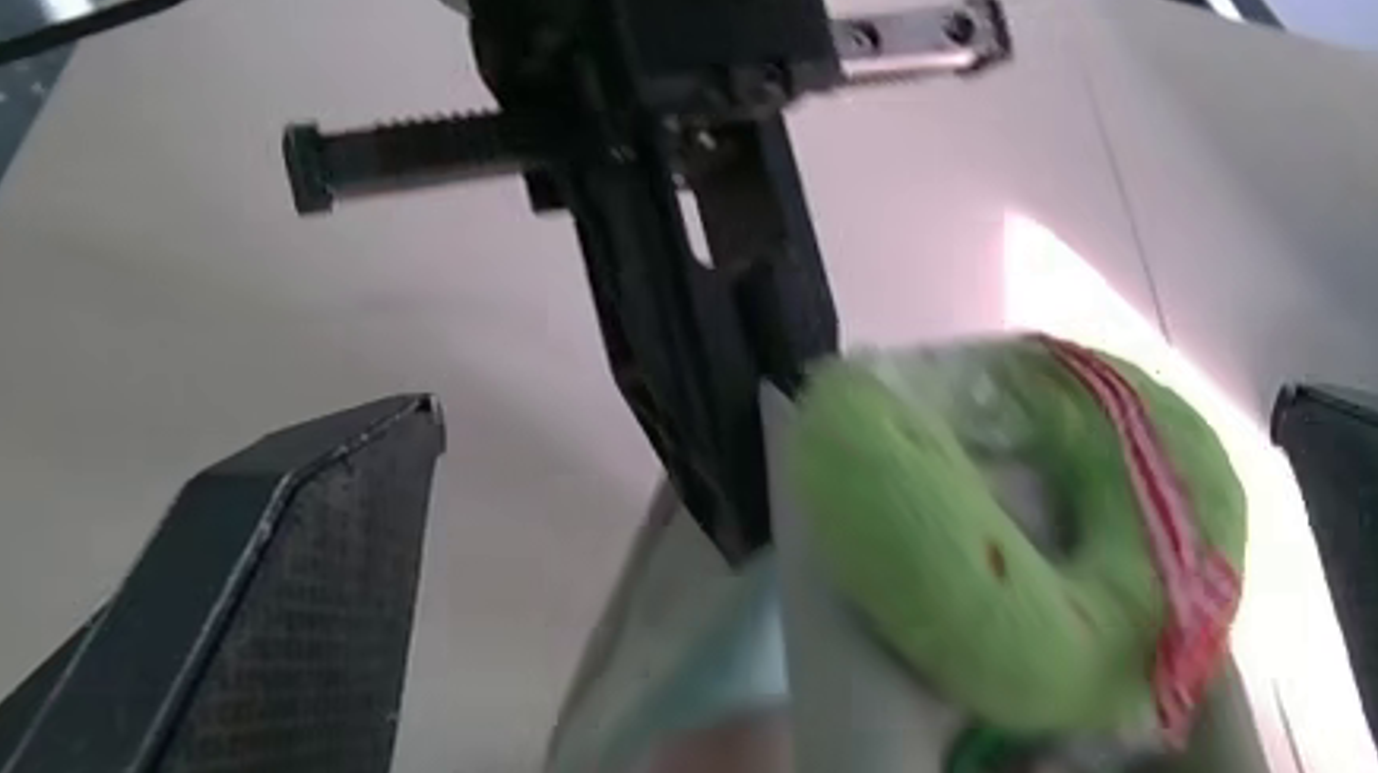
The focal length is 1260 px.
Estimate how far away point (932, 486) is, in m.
0.11
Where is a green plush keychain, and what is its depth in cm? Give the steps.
Location: (1091, 628)
Opposite edges: (808, 527), (1242, 545)
Size in the image = sqrt((1242 - 808)^2 + (545 - 527)^2) = 434 px
Physical size ≈ 4.0 cm
Distance = focal length * physical size / size in the image = 1260 * 4.0 / 434 = 11.6 cm
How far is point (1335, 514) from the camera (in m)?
0.09
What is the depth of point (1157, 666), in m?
0.11
